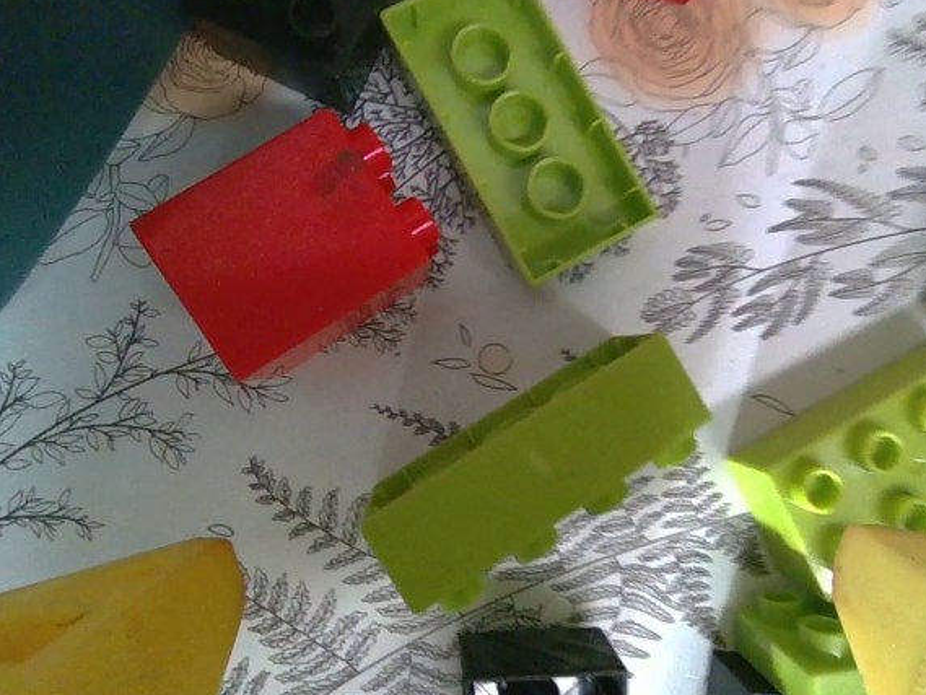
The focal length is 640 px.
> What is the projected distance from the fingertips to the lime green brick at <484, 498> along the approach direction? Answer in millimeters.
The forward distance from the fingertips along the approach axis to the lime green brick at <484, 498> is 17 millimeters.
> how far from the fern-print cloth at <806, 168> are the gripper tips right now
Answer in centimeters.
The separation between the fingertips and the fern-print cloth at <806, 168> measures 12 centimeters.
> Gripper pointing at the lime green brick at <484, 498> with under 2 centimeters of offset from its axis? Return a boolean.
true
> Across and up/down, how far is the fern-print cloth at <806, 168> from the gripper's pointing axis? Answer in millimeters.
The alignment correction needed for the fern-print cloth at <806, 168> in the end effector's frame is 67 millimeters to the right and 41 millimeters up.
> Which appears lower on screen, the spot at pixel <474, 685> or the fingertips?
In the frame, the spot at pixel <474, 685> appears lower than the fingertips.
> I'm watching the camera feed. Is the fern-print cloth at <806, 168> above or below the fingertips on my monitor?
The fern-print cloth at <806, 168> appears above the fingertips in the picture.
